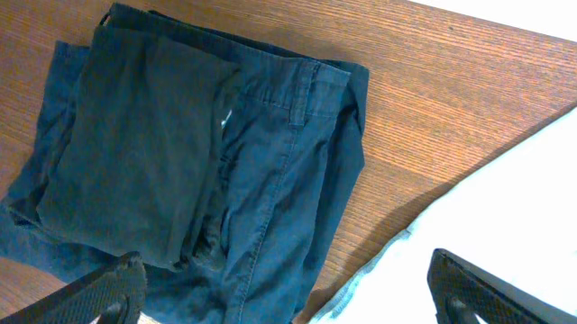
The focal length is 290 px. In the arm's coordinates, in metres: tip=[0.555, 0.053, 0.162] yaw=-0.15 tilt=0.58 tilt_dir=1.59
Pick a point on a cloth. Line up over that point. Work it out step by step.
Cloth: pixel (501, 220)
Where the gripper would land: (307, 226)
Offset right in the picture ≈ 0.156 m
Offset up in the picture ≈ 0.003 m
Picture right, in the arm's axes = (cos(yaw), sin(yaw)) = (cos(-0.15), sin(-0.15)) = (0.989, -0.149)
Picture up, in the arm's axes = (-sin(yaw), cos(yaw)) = (0.149, 0.989)
Move = offset right * picture right + offset up * picture up = 0.156 * (0.989, -0.149) + 0.003 * (0.149, 0.989) = (0.155, -0.020) m
Target = tip + move = (0.555, 0.053) + (0.155, -0.020) = (0.710, 0.033) m
Length of the move = sqrt(0.155^2 + (-0.020)^2) = 0.156 m
Lined up before moving (within 0.02 m)? 0.156 >= 0.02, so no
